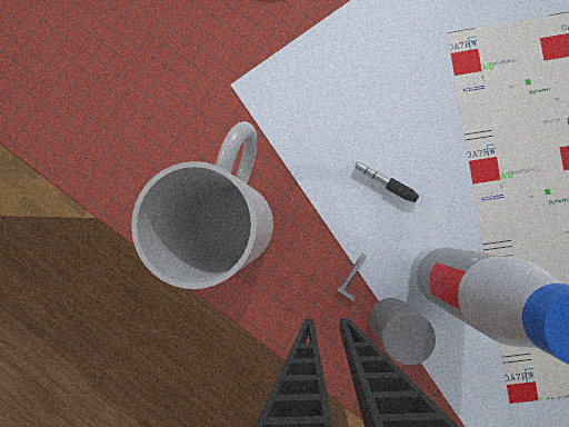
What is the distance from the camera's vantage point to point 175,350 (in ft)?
2.131

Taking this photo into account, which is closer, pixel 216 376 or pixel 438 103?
pixel 438 103

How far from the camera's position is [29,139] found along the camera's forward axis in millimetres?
289

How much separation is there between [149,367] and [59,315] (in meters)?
0.167

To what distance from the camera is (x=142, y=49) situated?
28.5cm

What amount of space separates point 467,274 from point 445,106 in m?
0.150

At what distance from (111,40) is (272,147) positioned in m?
0.169

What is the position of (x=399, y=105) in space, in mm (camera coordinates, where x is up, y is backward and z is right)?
(88, -270, 93)

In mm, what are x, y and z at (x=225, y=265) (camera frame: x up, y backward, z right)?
(-40, -257, -46)

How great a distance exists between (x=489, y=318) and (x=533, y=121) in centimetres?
18.9

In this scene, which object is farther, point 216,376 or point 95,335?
point 216,376

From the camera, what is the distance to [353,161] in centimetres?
27.0

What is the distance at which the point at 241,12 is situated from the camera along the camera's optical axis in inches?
11.07

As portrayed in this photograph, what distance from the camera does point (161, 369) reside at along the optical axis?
1.887ft

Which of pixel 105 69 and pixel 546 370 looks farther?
pixel 105 69

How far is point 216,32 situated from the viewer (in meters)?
0.282

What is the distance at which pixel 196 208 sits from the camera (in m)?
0.273
